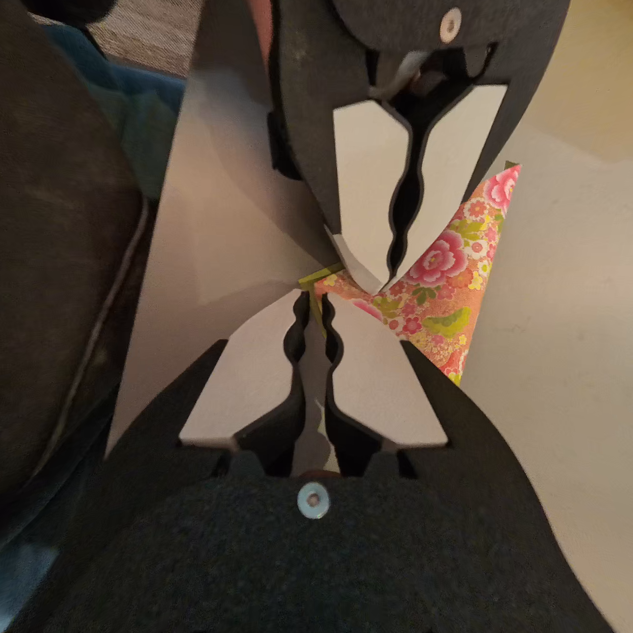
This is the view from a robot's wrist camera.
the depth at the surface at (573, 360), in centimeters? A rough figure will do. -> 18 cm
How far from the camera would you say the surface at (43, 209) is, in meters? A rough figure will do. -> 0.13 m
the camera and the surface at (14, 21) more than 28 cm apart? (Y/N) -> N
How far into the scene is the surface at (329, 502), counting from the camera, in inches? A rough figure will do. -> 2 in
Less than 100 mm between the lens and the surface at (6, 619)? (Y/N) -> N
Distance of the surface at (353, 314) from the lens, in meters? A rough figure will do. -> 0.11 m
